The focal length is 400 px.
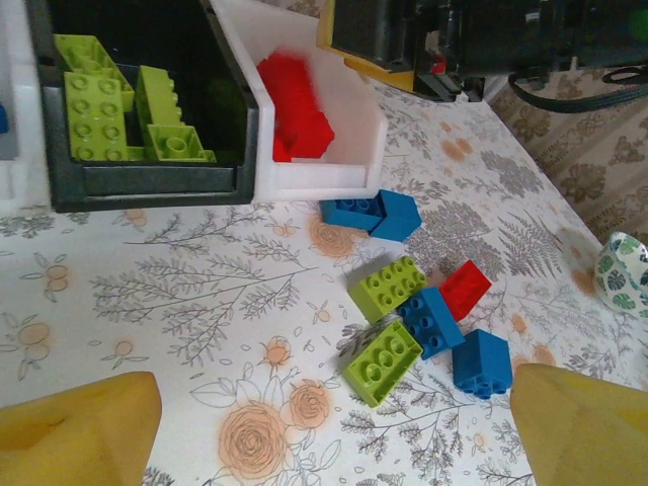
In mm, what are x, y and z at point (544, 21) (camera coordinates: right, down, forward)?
(107, -110, 193)

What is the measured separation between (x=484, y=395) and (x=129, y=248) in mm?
280

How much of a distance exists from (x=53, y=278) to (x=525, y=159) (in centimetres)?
66.0

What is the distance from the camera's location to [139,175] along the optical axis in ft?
0.770

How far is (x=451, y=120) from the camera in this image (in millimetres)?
592

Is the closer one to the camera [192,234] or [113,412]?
[113,412]

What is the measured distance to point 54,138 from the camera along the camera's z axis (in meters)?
0.202

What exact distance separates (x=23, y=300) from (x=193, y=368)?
96mm

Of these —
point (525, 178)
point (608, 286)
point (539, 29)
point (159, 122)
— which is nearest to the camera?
point (539, 29)

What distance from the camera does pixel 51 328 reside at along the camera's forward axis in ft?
0.676

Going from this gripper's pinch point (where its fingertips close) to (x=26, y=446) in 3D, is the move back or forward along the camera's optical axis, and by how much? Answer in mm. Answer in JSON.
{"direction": "back", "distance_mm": 29}

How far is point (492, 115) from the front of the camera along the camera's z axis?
2.241 feet

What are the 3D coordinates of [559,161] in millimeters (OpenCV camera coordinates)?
(402, -142, 678)

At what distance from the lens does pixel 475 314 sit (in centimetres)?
37.0

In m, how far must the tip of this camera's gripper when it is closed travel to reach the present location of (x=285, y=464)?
0.159

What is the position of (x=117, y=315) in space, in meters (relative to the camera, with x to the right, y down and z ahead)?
(-0.120, 0.041, 0.225)

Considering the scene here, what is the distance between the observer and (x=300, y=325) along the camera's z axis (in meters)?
0.276

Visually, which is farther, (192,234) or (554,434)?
(192,234)

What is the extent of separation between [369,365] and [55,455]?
22.6cm

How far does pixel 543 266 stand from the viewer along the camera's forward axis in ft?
1.566

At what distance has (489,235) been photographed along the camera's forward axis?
0.459m

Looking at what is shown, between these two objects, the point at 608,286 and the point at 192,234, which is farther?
the point at 608,286

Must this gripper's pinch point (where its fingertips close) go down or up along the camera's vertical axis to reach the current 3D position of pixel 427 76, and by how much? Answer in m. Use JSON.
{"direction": "up", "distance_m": 0.132}

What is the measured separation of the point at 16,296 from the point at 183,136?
14.1 cm

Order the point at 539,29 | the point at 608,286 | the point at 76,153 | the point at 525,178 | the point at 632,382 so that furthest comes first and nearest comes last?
the point at 525,178 → the point at 608,286 → the point at 632,382 → the point at 76,153 → the point at 539,29

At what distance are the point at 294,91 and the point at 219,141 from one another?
0.103m

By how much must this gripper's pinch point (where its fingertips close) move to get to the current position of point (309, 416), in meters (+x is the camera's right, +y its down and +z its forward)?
(-0.013, 0.073, 0.150)
